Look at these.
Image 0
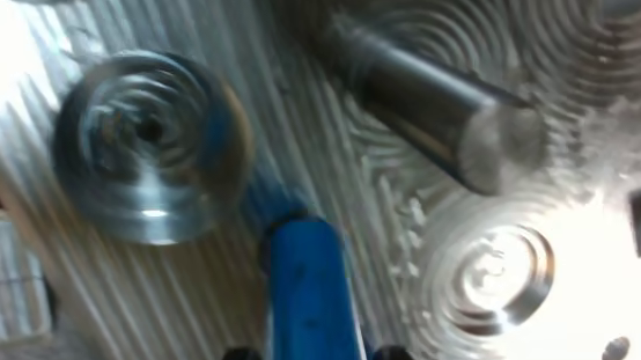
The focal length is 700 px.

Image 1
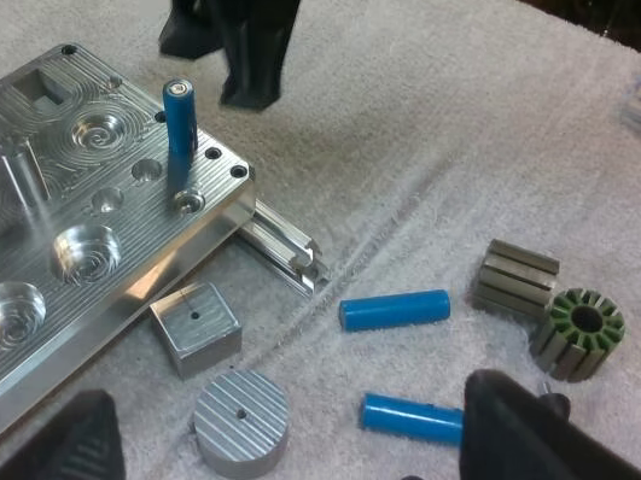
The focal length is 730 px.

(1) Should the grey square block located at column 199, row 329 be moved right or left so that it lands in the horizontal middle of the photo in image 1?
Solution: right
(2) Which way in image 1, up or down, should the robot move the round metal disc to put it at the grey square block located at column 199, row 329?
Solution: up
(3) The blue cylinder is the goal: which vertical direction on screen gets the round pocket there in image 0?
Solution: down
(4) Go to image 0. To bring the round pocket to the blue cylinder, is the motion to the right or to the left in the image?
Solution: right
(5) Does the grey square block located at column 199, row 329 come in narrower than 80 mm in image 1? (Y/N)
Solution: Y
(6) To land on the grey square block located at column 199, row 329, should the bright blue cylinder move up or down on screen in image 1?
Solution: down
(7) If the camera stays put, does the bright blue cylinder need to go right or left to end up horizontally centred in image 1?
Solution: right
